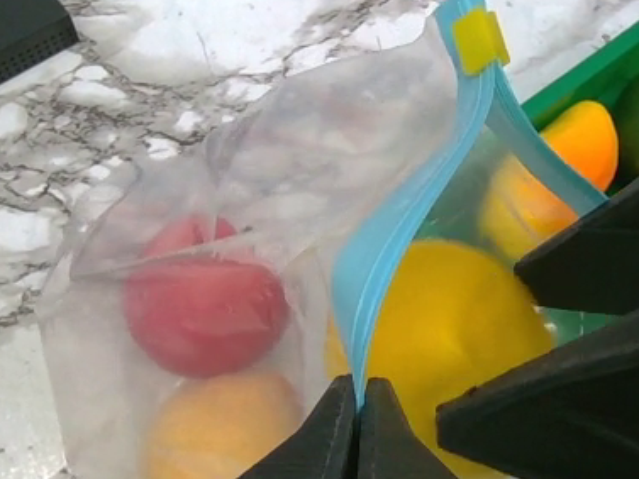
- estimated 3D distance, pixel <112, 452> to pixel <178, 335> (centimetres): 7.6
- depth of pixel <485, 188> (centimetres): 20.1
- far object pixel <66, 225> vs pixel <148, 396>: pixel <66, 225>
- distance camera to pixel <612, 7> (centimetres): 48.1
